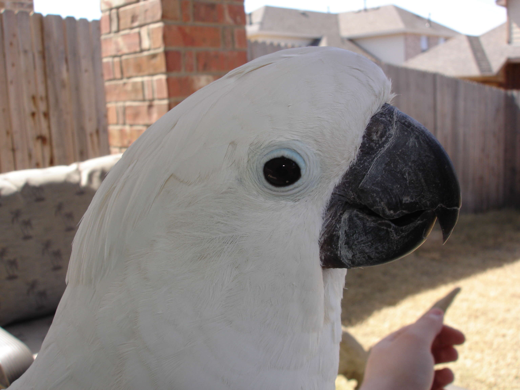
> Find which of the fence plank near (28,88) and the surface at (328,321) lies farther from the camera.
That would be the fence plank near (28,88).
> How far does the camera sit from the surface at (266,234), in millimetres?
The surface at (266,234) sits about 1709 mm away.
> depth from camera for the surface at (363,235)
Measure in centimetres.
Looks like 176.4 cm.
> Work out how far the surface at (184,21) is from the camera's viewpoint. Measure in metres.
Estimated at 2.960 m.
